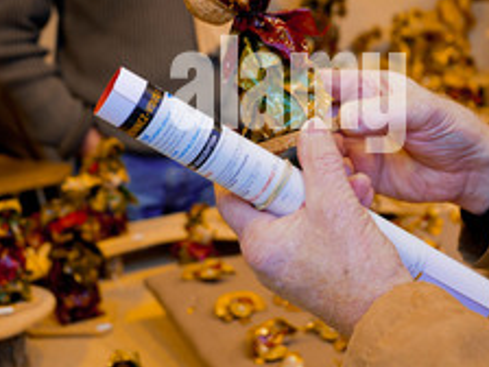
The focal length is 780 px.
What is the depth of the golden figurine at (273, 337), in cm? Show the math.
Opposite edges: (250, 332), (297, 332)
True size ≈ 5.5 cm
Apparent size = 297 − 250 = 47 px
Distance = focal length × true size ÷ apparent size = 780 × 5.5 ÷ 47 = 91.3 cm
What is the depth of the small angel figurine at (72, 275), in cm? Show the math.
Opposite edges: (73, 211), (73, 324)
True size ≈ 14.7 cm
Apparent size = 324 − 211 = 113 px
Distance = focal length × true size ÷ apparent size = 780 × 14.7 ÷ 113 = 101.5 cm
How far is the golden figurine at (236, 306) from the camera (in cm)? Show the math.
Opposite edges: (213, 307), (265, 304)
True size ≈ 6.7 cm
Apparent size = √((265 − 213)² + (307 − 304)²) = 52 px
Distance = focal length × true size ÷ apparent size = 780 × 6.7 ÷ 52 = 100.5 cm
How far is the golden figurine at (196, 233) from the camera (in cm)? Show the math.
Opposite edges: (195, 204), (195, 263)
True size ≈ 9.0 cm
Apparent size = 263 − 204 = 59 px
Distance = focal length × true size ÷ apparent size = 780 × 9.0 ÷ 59 = 119.0 cm
